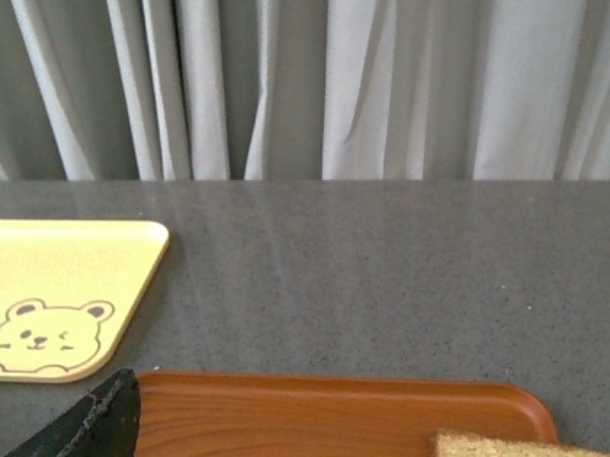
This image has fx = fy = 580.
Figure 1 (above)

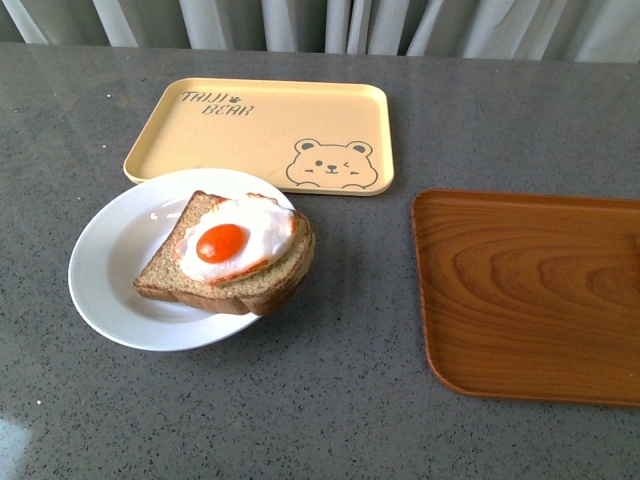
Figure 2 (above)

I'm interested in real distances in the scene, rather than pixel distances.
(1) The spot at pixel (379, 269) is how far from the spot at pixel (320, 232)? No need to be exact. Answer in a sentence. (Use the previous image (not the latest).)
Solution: The real-world distance between the spot at pixel (320, 232) and the spot at pixel (379, 269) is approximately 9 cm.
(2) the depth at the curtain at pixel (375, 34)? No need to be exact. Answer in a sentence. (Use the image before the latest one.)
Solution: The estimated depth of the curtain at pixel (375, 34) from the camera is 60 cm.
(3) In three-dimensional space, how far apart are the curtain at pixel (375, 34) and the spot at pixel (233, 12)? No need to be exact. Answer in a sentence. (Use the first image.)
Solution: A straight line from the curtain at pixel (375, 34) to the spot at pixel (233, 12) would be 16 cm long.
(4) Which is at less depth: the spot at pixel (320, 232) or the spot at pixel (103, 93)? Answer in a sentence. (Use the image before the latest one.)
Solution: Between the spot at pixel (320, 232) and the spot at pixel (103, 93), the one closer to the camera is the spot at pixel (320, 232).
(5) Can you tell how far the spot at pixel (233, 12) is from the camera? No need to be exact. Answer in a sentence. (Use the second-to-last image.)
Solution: The distance between the lens and the spot at pixel (233, 12) is 63 cm.
